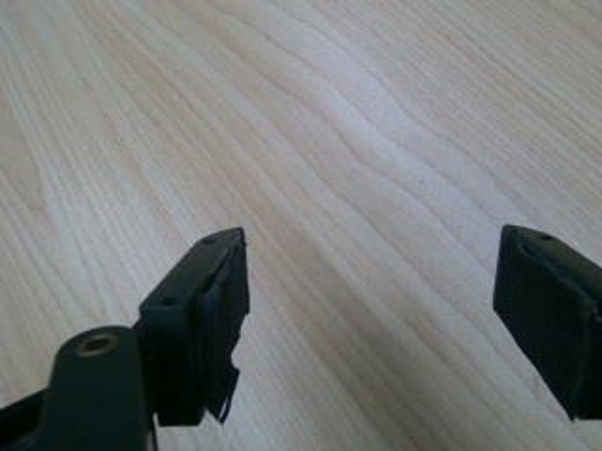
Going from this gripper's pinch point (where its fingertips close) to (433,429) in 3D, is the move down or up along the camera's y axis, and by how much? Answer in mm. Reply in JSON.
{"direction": "down", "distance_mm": 57}

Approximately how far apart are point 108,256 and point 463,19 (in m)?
0.170

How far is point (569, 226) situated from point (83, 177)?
0.182m

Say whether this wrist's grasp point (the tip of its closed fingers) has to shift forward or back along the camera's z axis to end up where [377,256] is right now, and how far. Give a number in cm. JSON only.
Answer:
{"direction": "forward", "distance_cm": 3.0}

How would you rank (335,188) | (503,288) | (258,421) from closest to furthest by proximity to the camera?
(503,288)
(258,421)
(335,188)

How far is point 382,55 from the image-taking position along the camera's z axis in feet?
0.545

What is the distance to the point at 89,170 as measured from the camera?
0.167 m

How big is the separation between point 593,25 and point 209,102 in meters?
0.162

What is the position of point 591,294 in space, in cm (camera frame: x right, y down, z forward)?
(4.8, 1.1, 6.3)

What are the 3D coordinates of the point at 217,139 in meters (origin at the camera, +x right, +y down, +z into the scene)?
(-0.032, -0.034, 0.164)

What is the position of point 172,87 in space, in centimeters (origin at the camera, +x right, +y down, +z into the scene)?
(-5.3, -5.7, 17.4)

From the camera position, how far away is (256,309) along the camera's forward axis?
0.464ft

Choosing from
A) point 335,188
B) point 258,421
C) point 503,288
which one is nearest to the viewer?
point 503,288

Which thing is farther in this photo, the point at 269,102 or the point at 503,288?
the point at 269,102

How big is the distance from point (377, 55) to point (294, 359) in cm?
12.3

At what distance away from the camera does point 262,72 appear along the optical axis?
171mm

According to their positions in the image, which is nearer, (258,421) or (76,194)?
(258,421)

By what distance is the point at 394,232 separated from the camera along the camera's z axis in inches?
5.63

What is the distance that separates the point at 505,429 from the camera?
0.393 ft

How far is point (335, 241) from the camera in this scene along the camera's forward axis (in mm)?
145

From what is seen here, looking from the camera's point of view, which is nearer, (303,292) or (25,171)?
(303,292)

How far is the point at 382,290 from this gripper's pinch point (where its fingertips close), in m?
0.032

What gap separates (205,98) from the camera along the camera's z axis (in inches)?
6.70

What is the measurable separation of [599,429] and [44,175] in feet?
0.691

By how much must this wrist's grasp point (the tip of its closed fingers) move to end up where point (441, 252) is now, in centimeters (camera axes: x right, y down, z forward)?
(3.0, 0.3, 2.7)

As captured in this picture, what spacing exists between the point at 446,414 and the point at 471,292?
0.040 meters

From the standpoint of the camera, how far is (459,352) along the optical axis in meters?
0.128
